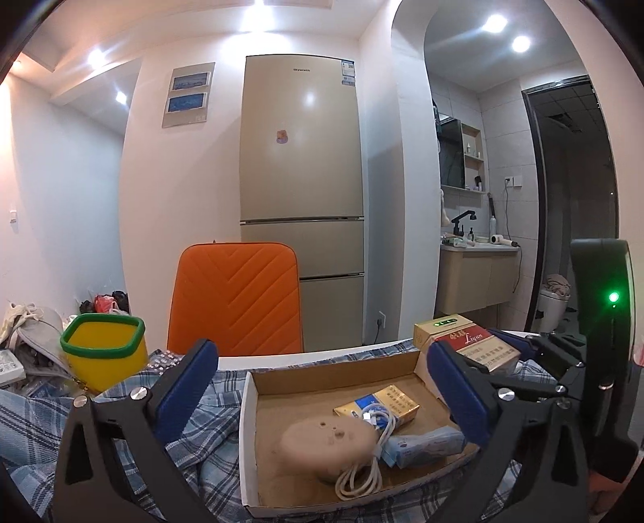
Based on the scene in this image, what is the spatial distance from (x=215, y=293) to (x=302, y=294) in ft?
1.668

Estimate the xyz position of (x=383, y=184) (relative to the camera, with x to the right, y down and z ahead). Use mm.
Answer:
(365, -491, 1359)

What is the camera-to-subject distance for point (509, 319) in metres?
1.614

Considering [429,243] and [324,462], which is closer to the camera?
[324,462]

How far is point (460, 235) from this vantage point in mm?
1692

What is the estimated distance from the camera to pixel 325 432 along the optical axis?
18.6cm

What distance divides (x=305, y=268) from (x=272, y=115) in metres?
0.674

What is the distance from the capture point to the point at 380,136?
1315 millimetres

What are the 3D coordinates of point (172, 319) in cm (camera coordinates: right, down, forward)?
(-40.5, 13.9, 58.0)

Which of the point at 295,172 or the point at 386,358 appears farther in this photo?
the point at 295,172

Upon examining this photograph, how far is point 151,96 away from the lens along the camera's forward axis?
1100 mm

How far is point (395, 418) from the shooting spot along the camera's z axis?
0.734 ft

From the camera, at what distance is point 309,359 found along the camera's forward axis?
40.2 cm

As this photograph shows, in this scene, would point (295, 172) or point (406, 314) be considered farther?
point (406, 314)

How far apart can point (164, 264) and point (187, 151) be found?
0.738 metres

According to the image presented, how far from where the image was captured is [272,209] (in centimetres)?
95.9

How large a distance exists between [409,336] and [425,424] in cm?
117.5

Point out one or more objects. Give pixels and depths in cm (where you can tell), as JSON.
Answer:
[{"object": "tray", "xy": [250, 443], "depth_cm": 18.6}, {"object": "white cable", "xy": [362, 467]}, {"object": "orange chair", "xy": [238, 298], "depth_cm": 57.6}, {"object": "blue tissue pack", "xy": [423, 445], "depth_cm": 16.6}, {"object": "plaid shirt", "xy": [40, 427]}]
